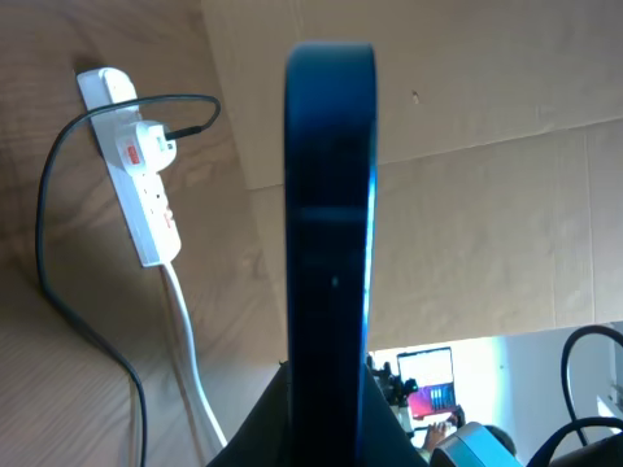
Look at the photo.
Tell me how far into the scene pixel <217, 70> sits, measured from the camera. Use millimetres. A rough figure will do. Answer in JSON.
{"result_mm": 838}
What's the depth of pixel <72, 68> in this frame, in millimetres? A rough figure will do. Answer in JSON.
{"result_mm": 415}
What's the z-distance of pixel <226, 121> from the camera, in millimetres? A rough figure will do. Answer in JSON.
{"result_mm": 843}
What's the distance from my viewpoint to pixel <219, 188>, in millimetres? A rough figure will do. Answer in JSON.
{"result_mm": 750}
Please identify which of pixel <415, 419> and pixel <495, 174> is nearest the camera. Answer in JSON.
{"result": "pixel <495, 174>"}
